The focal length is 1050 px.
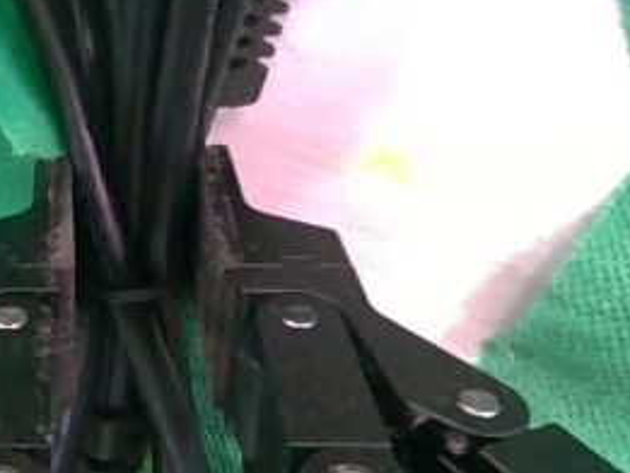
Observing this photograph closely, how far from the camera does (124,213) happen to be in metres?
0.149

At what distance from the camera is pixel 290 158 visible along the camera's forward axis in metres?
0.174

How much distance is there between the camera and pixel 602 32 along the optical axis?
16.5cm

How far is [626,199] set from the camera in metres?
0.174

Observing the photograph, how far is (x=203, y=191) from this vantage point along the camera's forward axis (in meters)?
0.150

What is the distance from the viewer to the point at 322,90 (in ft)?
0.556

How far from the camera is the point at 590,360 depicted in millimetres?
180
